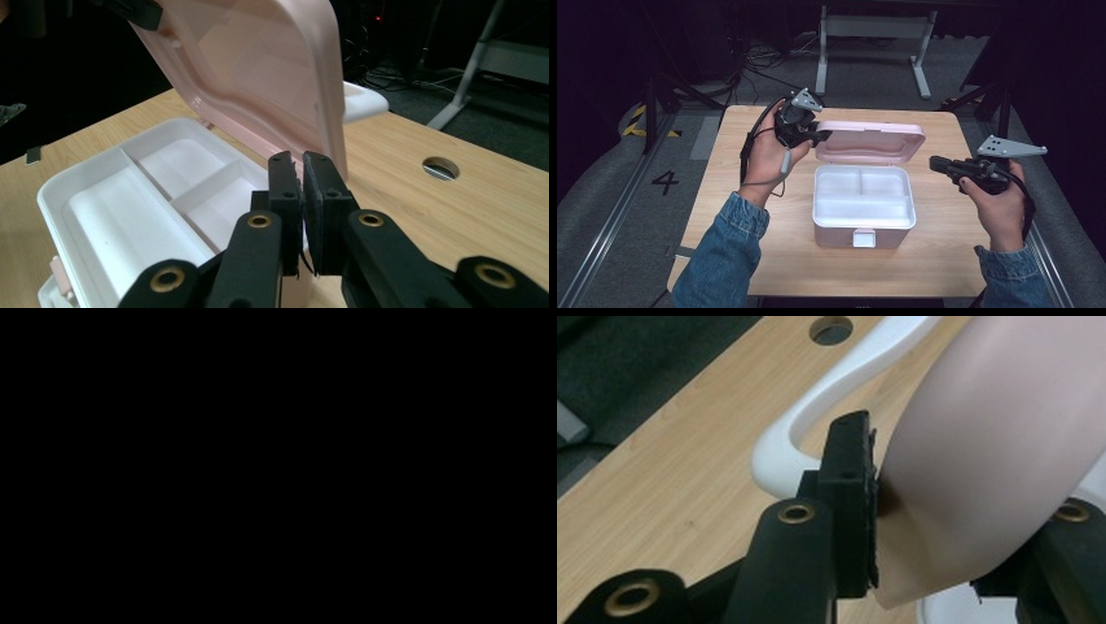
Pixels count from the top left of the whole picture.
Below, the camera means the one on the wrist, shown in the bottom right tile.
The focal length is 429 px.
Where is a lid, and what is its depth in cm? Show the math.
Pixel: (1043, 389)
Opposite edges: (957, 337), (1104, 446)
Span in the image = √((1104 − 957)² + (446 − 337)²) = 183 px
Physical span ≈ 2.9 cm
Distance from the camera = focal length × physical span / span in the image = 429 × 2.9 / 183 = 6.8 cm
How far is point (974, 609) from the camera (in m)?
0.214
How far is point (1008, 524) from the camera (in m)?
0.073
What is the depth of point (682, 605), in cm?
6.3
